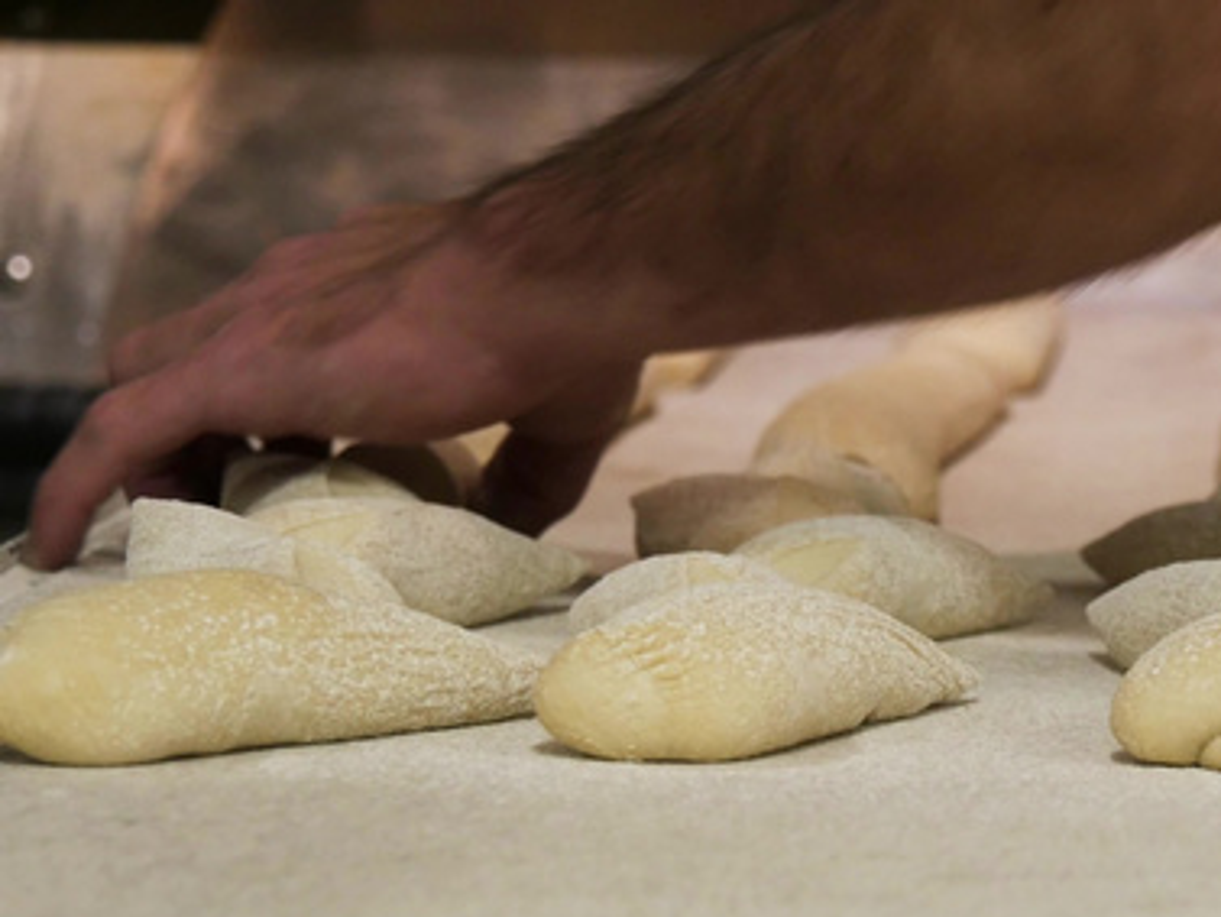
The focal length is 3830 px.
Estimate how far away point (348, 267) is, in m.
1.274
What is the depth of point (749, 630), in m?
1.030
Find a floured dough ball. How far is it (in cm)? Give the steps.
Position in the image: (740, 675)
Endpoints: (536, 691), (966, 665)
Span in pixels = sqrt((966 - 536)**2 + (691 - 665)**2) = 431 px
Actual span ~ 11.5 cm
Distance from the camera = focal length * actual span / span in pixels = 3830 * 11.5 / 431 = 102.2 cm
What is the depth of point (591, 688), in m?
1.011
